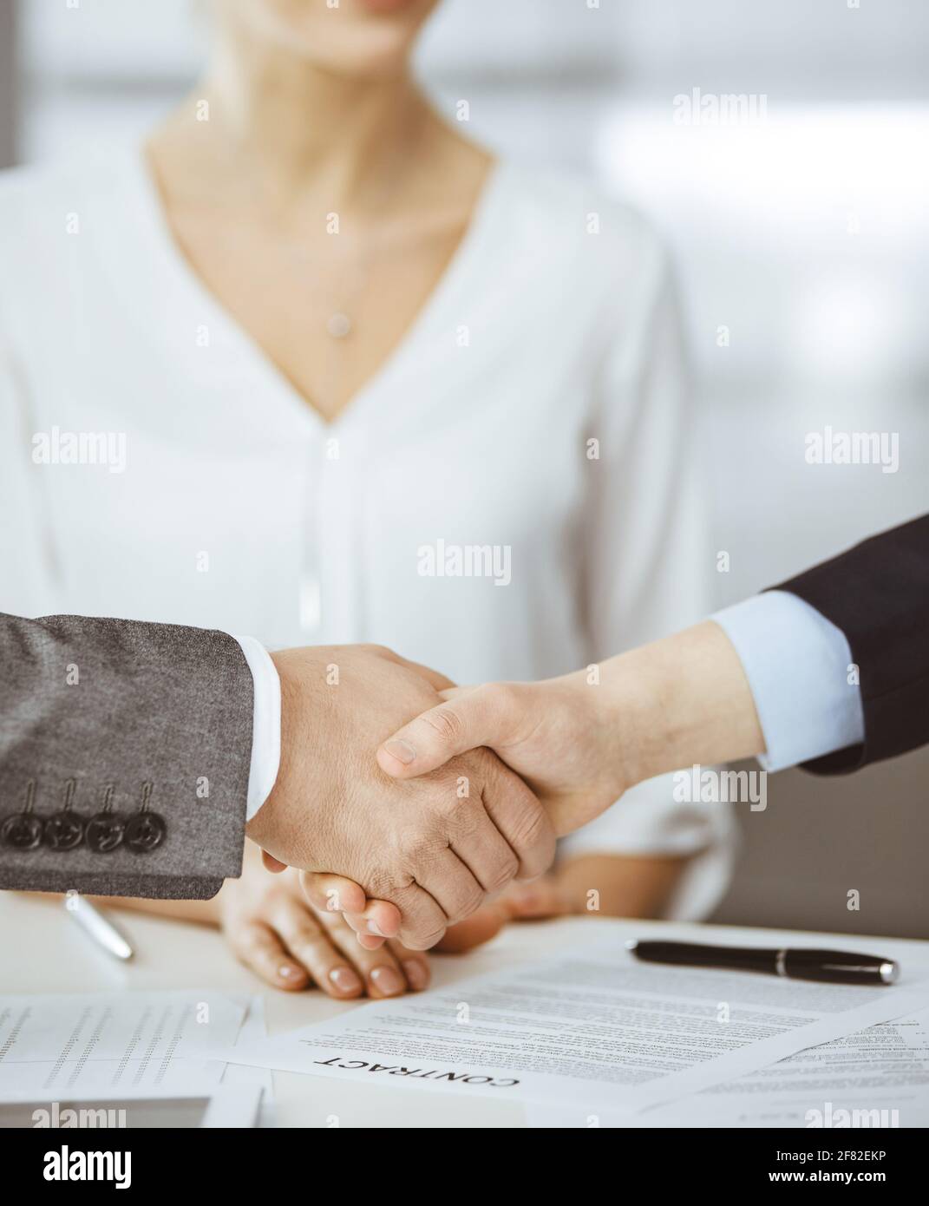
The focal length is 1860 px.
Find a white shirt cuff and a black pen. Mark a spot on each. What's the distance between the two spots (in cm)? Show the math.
White shirt cuff: at (263, 724), depth ≈ 86.8 cm
Black pen: at (773, 961), depth ≈ 88.8 cm
Offset across the image ≈ 26.7 cm
Depth offset = 88.8 − 86.8 = 2.0 cm
Distance = √(offset across the image² + depth offset²) = √(26.7² + 2.0²) = 26.8 cm
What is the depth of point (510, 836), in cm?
95.4
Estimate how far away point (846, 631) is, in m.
0.980
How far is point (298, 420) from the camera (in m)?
1.291
